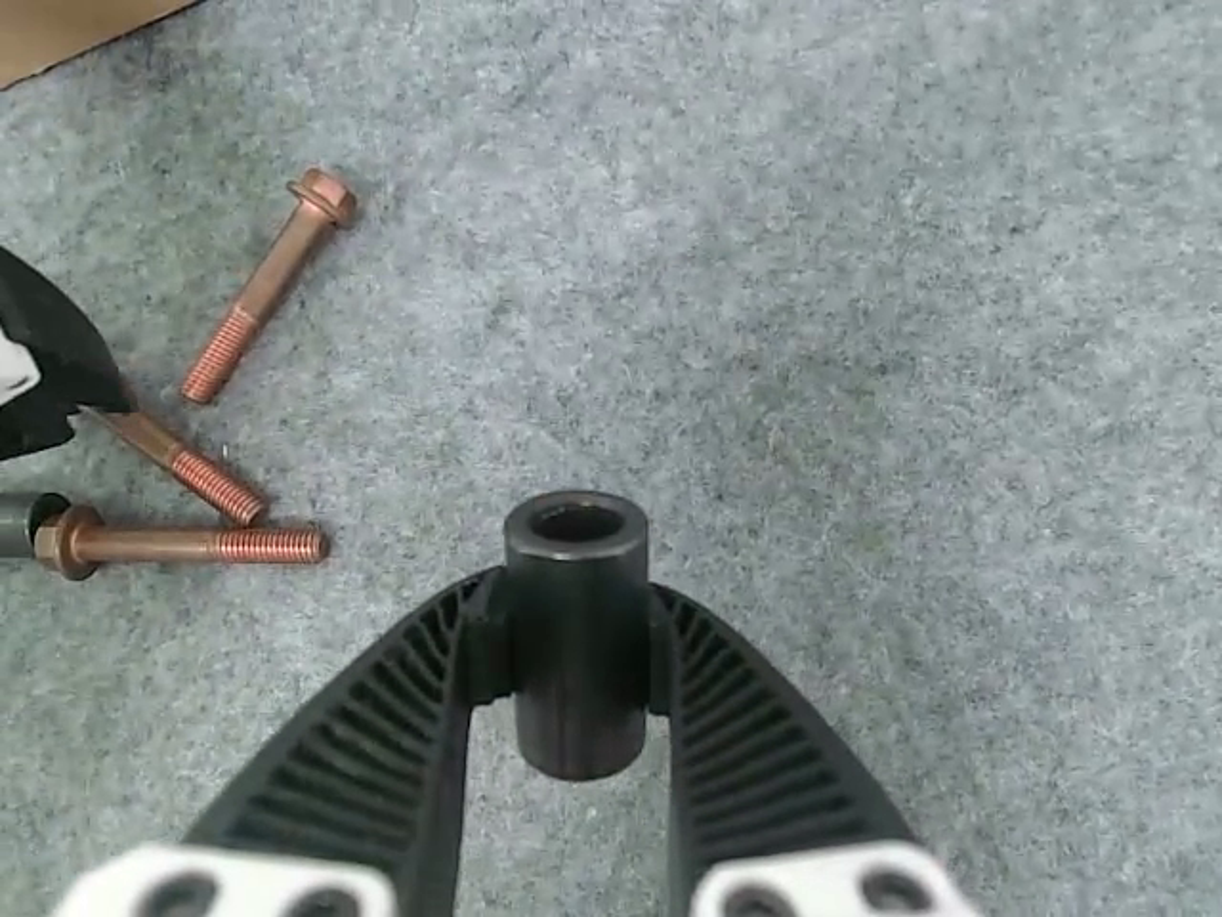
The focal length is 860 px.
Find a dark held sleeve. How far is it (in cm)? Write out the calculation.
Position in the image: (577, 671)
Endpoints: (559, 491), (559, 778)
Size in pixels = 778 - 491 = 287 px
Real size ≈ 4.2 cm
Distance from the camera = focal length * real size / size in pixels = 860 * 4.2 / 287 = 12.6 cm
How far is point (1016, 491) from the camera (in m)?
0.229
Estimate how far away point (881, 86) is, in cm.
25.7
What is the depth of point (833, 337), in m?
0.242
